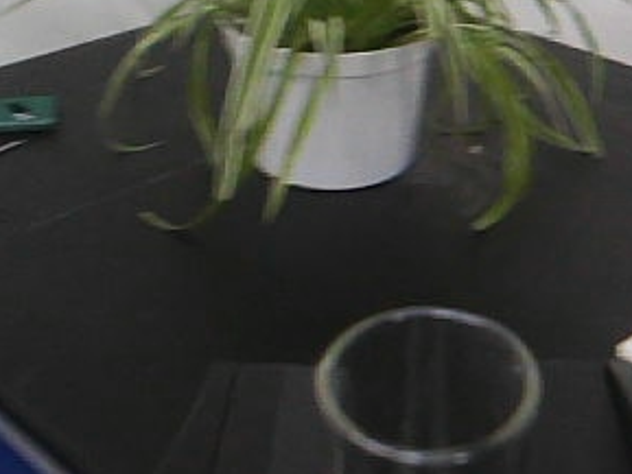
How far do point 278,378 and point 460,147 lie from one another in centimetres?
86.7

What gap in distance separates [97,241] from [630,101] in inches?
21.29

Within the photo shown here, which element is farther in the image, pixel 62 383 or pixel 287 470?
pixel 62 383

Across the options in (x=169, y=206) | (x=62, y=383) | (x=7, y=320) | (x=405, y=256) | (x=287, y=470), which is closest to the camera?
(x=287, y=470)

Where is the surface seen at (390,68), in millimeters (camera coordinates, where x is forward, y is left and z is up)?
(829, -58, 131)

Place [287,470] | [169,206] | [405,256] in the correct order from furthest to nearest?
[169,206] → [405,256] → [287,470]

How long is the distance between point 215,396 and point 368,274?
2.215 ft

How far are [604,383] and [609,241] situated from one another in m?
0.745

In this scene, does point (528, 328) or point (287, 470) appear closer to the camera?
point (287, 470)

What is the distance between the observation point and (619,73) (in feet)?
3.650

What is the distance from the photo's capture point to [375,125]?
2.825 feet

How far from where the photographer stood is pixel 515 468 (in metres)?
0.090

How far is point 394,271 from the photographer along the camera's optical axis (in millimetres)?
787

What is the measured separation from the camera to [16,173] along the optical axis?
3.015ft

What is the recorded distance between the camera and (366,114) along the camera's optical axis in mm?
850

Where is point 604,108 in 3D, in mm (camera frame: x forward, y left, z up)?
(1038, -284, 127)

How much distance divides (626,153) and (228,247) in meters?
0.378

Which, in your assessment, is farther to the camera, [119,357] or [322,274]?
[322,274]

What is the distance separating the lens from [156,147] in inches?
37.82

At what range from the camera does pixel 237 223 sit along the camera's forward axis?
2.785 ft

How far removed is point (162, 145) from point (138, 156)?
0.029 m

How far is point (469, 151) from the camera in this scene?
3.132 feet

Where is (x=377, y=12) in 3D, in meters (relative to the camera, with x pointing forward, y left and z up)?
(0.801, -0.046, 0.170)
